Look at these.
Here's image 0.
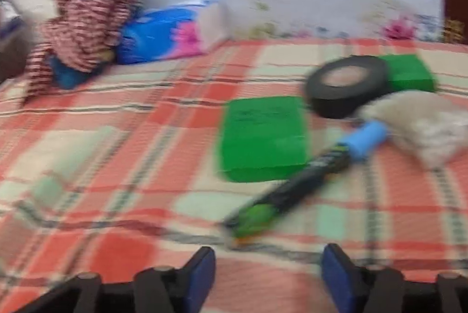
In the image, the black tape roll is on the right.
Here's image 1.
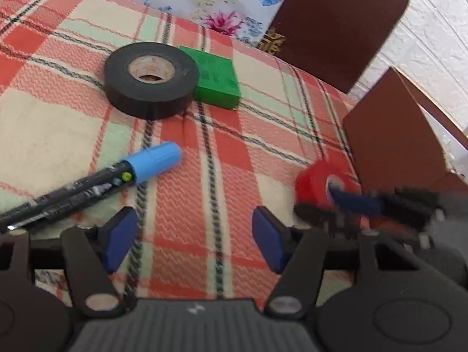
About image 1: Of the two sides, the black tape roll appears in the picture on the left.
